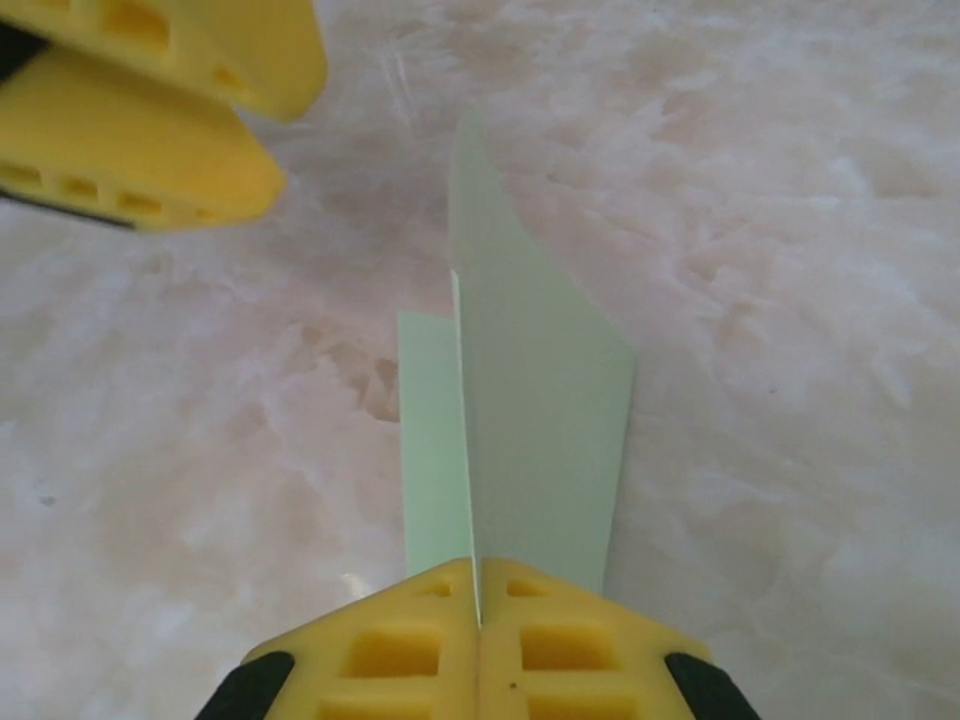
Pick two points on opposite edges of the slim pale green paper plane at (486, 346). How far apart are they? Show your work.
Physical size ~ 8.1 cm
Edges: (401, 337), (634, 363)
Size in pixels = sqrt((634 - 401)**2 + (363 - 337)**2) = 234 px
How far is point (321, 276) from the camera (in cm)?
23.6
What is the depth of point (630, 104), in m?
0.275
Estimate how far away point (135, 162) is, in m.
0.120
